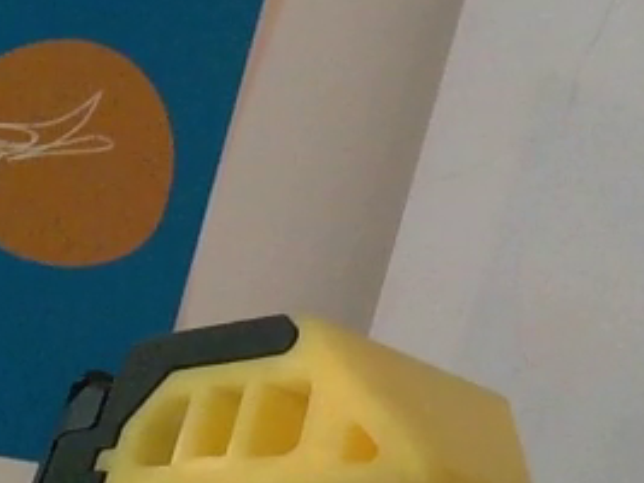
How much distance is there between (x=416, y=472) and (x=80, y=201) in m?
0.63

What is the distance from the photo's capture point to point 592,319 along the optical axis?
1.536 feet

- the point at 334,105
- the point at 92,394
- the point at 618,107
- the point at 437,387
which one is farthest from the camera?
the point at 334,105

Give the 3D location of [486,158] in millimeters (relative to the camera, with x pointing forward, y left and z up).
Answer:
(617, -108, 54)

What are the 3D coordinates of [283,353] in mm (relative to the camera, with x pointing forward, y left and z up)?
(123, 5, -15)

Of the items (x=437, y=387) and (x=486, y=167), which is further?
(x=486, y=167)

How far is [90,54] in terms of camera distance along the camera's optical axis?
69.6cm

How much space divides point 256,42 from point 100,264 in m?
0.20

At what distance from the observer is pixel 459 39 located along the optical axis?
70.4cm

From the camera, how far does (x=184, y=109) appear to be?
2.366 ft

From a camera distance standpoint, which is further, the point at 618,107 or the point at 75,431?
the point at 618,107

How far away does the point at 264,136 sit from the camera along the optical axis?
743 mm

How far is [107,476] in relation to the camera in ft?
0.46

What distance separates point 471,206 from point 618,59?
146 mm

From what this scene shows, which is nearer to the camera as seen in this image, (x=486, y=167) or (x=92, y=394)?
(x=92, y=394)

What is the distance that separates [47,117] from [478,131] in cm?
30.3

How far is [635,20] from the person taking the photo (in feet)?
1.66

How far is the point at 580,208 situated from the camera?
0.51m

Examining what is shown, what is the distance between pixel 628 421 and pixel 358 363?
13.56 inches

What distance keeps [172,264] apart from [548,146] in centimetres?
31.0

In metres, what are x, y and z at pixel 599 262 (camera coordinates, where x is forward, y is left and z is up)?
(0.477, -0.142, -0.011)

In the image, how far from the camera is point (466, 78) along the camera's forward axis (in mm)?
674

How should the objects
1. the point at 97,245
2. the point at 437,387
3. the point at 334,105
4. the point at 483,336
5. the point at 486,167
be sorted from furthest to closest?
1. the point at 334,105
2. the point at 97,245
3. the point at 486,167
4. the point at 483,336
5. the point at 437,387
